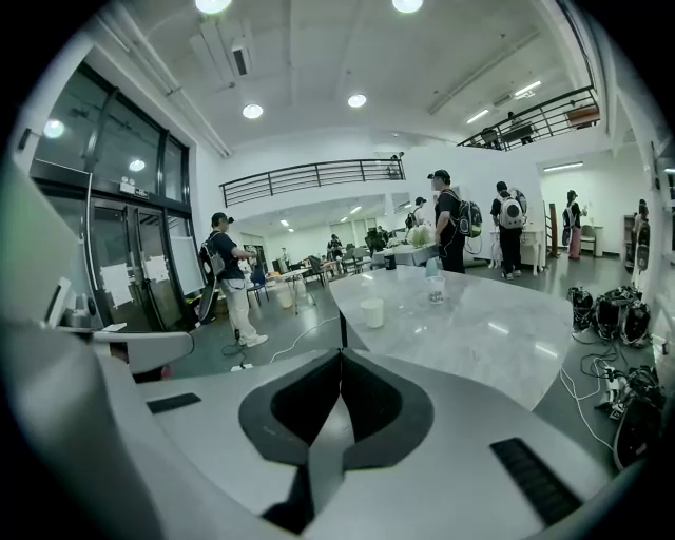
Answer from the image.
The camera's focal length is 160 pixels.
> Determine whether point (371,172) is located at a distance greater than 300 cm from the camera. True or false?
true
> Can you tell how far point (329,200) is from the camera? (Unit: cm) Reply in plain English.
469 cm.
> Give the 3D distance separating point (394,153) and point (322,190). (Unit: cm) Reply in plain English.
It's about 308 cm.
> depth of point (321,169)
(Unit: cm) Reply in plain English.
443 cm or so.
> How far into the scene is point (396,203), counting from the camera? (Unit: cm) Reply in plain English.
Roughly 509 cm from the viewpoint.
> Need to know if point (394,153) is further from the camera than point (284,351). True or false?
true
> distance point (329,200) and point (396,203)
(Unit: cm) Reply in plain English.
About 229 cm, straight-line.
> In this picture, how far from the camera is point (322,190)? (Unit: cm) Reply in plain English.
I'd say 455 cm.
